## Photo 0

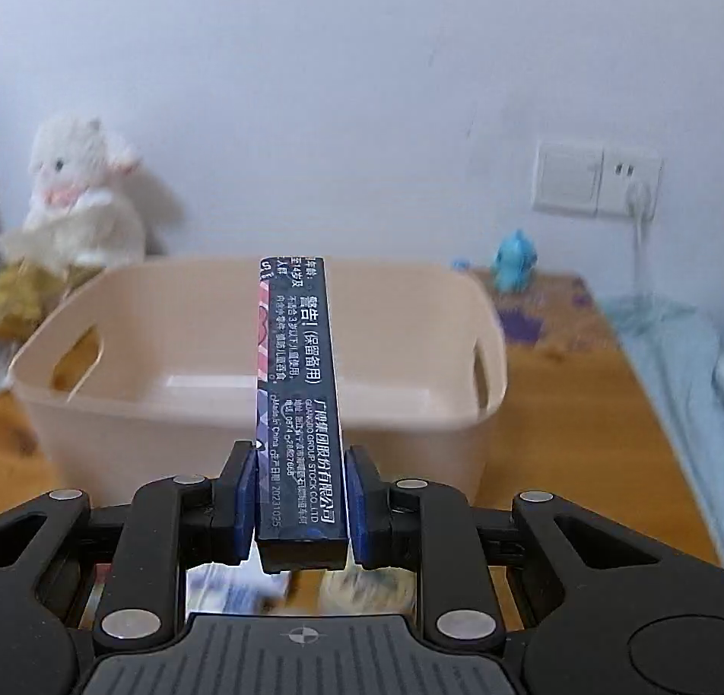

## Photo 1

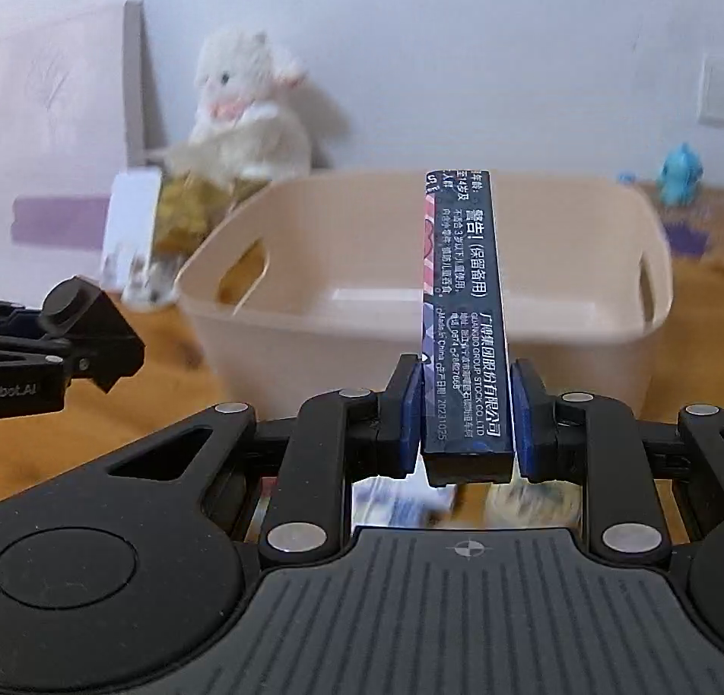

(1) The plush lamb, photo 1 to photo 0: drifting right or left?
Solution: Left.
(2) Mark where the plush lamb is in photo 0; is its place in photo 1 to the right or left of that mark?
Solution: Right.
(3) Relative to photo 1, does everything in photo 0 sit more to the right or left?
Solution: Left.
